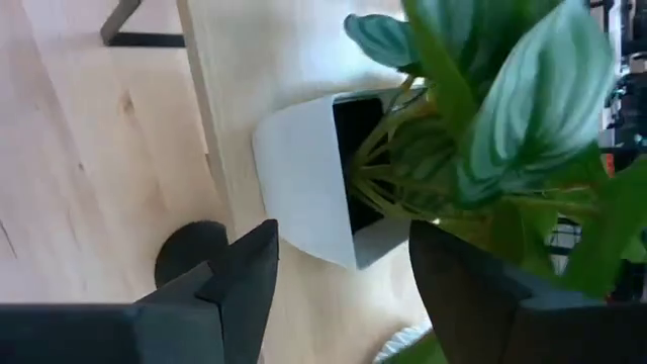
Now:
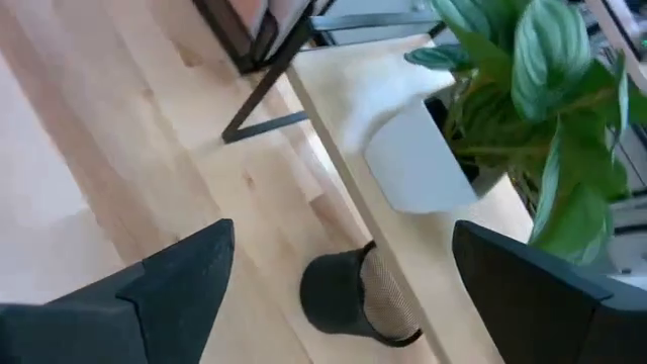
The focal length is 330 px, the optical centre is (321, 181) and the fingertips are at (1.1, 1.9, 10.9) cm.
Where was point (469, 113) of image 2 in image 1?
[404, 138]
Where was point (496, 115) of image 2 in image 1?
[439, 154]
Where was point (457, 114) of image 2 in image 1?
[389, 130]
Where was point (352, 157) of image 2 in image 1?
[234, 133]
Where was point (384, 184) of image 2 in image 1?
[264, 183]
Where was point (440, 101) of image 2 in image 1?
[378, 101]
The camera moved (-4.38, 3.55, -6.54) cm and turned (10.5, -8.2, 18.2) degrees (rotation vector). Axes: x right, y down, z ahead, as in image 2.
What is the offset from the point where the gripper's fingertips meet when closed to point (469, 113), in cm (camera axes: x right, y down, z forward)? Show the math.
Match in image 1: (404, 138)
Lens distortion: small
Without the rotation = (404, 138) rotated by (-10.5, 8.2, -18.2) degrees = (445, 165)
Disparity in y = 165 − 113 = 52 px
Pixels from centre = 165 − 181 = -16 px
Depth = (focal length × move down − pixels from centre × move ahead) / disparity = (330 × 3.55 − (-16) × (-6.54)) / 52 = (1171.5 − 104.64) / 52 = 1066.86 / 52 = 20.5 cm
Right of the camera = (x − centre x) × depth / focal length = (469 − 321) × 20.5 / 330 = 9.2 cm
Down from the camera = (y − centre y) × depth / focal length = (113 − 181) × 20.5 / 330 = -4.2 cm
From the fingertips = (right, down, depth) − fingertips = (9.2, -4.2, 20.5) − (1.1, 1.9, 10.9) = (8.1, -6.1, 9.6) cm
If I closed now, would that point be between the fingertips? no
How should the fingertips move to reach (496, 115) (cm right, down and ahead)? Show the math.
Match in image 1: (439, 154)
Lens distortion: small
Without the rotation = (439, 154) rotated by (-10.5, 8.2, -18.2) degrees = (488, 169)
Disparity in y = 169 − 115 = 54 px
Pixels from centre = 169 − 181 = -12 px
Depth = (focal length × move down − pixels from centre × move ahead) / disparity = (330 × 3.55 − (-12) × (-6.54)) / 54 = (1171.5 − 78.48) / 54 = 1093.02 / 54 = 20.2 cm
Right of the camera = (x − centre x) × depth / focal length = (496 − 321) × 20.2 / 330 = 10.7 cm
Down from the camera = (y − centre y) × depth / focal length = (115 − 181) × 20.2 / 330 = -4.0 cm
From the fingertips = (right, down, depth) − fingertips = (10.7, -4.0, 20.2) − (1.1, 1.9, 10.9) = (9.6, -5.9, 9.3) cm
If I closed now, would that point be between the fingertips? no
